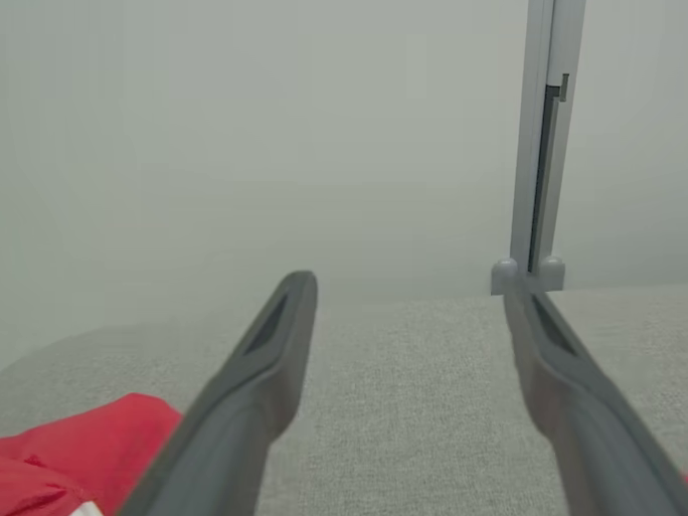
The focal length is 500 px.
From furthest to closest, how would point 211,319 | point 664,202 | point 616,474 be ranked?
point 664,202, point 211,319, point 616,474

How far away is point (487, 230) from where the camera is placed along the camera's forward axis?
677 mm

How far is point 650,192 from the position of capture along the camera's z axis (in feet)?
2.05

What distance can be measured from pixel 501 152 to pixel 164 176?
17.22 inches

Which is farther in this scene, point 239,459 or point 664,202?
point 664,202

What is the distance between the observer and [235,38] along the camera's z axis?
0.59 meters

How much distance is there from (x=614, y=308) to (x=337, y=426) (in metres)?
0.24

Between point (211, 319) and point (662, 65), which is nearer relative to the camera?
point (211, 319)

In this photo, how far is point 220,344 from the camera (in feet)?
1.31

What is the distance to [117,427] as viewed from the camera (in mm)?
247

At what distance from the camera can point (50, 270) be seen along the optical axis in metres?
0.76

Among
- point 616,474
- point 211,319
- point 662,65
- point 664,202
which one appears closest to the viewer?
point 616,474

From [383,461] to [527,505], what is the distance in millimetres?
77

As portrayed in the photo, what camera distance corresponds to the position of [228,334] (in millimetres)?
412

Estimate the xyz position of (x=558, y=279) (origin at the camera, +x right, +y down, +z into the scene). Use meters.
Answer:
(0.317, 0.032, 0.696)

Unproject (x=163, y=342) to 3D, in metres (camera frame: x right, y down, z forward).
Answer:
(-0.142, 0.067, 0.419)

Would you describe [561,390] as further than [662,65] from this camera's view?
No

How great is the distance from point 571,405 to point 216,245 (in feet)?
2.24

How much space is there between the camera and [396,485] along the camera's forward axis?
251 mm

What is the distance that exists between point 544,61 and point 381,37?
0.654 ft

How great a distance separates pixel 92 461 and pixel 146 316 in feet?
1.90

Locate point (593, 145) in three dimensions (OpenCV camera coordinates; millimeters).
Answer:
(326, -149, 605)

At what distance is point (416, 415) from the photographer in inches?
11.45
